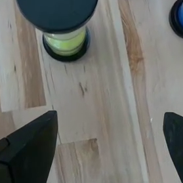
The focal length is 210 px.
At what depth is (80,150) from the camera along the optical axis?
0.688ft

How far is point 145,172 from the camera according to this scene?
21.2 centimetres

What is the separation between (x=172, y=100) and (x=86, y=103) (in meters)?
0.088

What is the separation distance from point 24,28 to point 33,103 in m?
0.076

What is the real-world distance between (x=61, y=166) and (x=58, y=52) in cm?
11.0

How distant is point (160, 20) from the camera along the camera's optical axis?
0.717 feet

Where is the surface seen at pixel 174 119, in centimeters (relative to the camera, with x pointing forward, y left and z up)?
(9.6, -3.7, -1.3)

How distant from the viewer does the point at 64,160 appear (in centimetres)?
20.9

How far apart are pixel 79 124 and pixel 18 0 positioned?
13.0 cm

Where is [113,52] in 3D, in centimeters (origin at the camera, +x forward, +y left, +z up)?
(21.5, -2.2, 3.9)

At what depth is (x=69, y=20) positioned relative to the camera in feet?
0.375

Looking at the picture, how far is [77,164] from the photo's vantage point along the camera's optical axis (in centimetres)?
20.9

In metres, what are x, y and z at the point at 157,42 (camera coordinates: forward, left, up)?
(0.218, -0.068, 0.051)

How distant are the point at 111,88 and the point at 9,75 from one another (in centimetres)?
10.3

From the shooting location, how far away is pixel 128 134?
0.213m

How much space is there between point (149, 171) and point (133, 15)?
0.519ft

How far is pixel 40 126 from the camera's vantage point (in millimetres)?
87

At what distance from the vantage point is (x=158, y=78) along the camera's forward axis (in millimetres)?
216

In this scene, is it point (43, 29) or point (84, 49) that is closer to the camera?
point (43, 29)

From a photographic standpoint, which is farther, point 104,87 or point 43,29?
point 104,87
